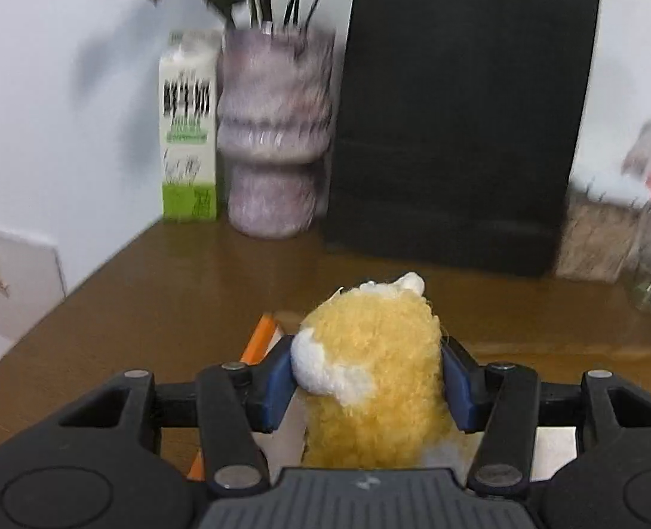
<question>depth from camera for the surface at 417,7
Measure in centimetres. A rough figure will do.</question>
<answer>38cm</answer>
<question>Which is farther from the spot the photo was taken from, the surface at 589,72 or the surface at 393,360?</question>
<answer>the surface at 589,72</answer>
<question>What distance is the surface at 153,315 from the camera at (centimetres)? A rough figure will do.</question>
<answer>38cm</answer>
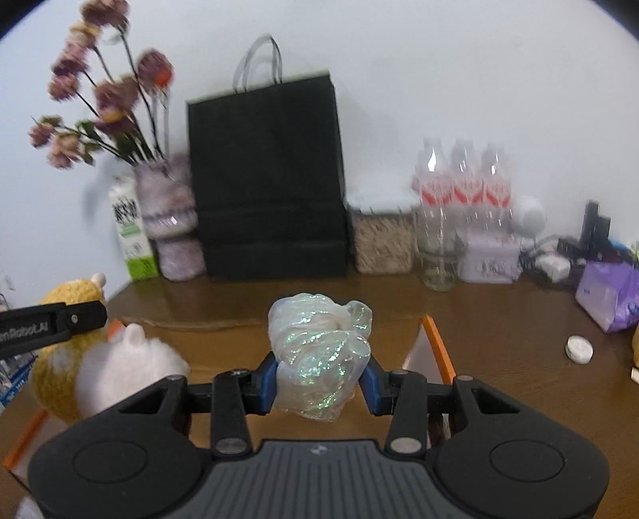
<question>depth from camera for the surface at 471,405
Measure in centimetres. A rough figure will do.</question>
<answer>7cm</answer>
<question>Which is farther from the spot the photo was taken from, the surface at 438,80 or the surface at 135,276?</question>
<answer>the surface at 135,276</answer>
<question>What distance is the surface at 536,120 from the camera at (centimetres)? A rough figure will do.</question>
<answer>39cm</answer>
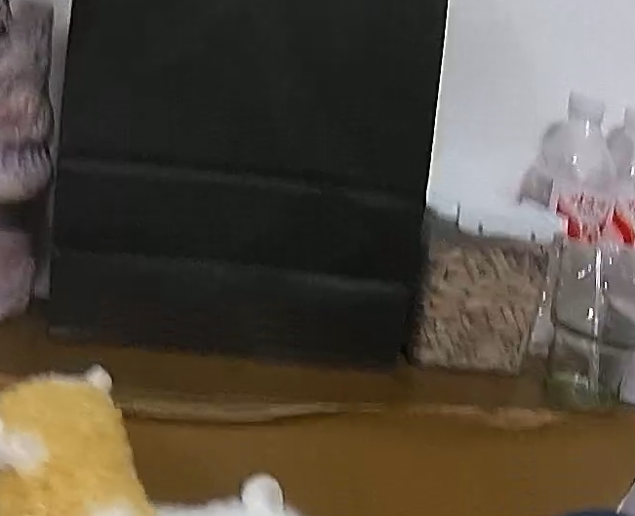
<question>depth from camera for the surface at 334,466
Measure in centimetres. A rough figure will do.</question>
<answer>29cm</answer>
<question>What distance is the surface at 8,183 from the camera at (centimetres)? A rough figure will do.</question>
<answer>47cm</answer>
